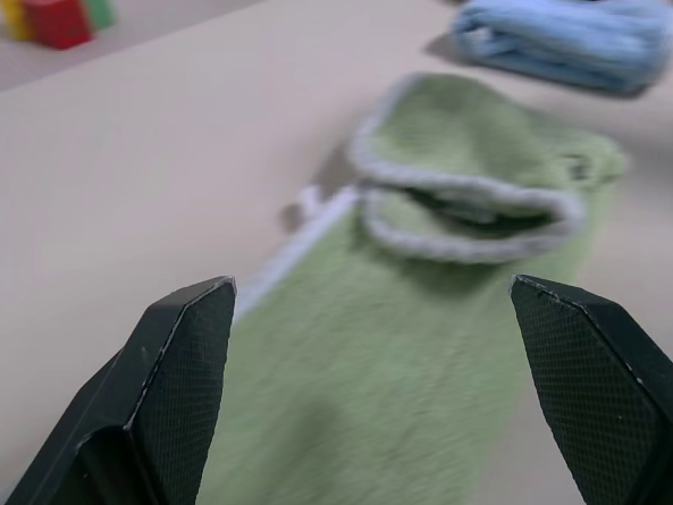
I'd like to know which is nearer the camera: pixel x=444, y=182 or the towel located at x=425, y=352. the towel located at x=425, y=352
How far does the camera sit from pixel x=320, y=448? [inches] 5 in
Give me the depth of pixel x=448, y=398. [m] 0.15 m
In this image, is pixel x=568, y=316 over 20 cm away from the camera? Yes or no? no
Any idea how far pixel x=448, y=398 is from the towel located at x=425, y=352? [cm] 2 cm
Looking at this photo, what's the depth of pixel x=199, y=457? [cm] 8 cm
